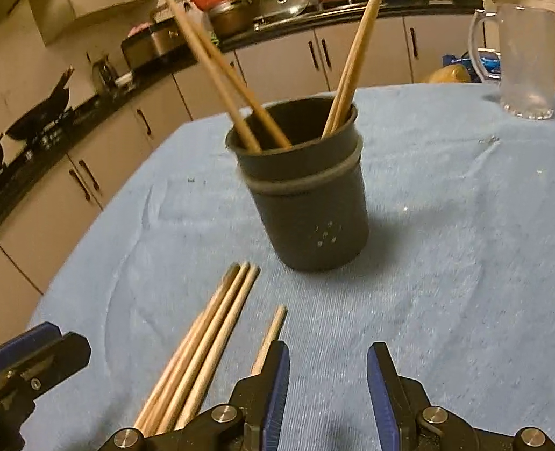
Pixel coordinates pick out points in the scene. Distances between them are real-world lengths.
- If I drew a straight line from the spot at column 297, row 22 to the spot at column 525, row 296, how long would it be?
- 138.9 cm.
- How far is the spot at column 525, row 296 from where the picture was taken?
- 15.5 cm.
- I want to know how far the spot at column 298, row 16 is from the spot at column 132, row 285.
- 177.0 cm.
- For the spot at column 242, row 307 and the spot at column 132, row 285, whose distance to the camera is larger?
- The spot at column 132, row 285.
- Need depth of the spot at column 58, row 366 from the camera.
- 12.5 cm.
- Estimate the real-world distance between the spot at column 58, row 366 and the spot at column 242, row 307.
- 13.0 cm.
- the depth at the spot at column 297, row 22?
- 120.8 cm.
